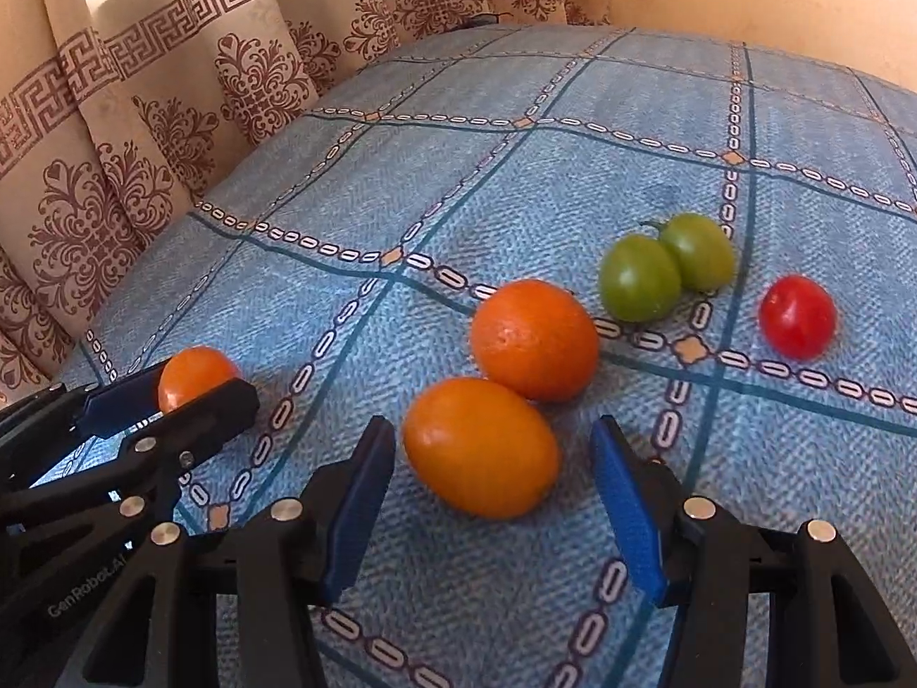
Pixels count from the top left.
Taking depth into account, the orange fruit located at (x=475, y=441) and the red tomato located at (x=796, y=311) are 107 millimeters apart.
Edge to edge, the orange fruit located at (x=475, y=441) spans 43 millimeters.
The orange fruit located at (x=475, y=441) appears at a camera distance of 104 millimeters.
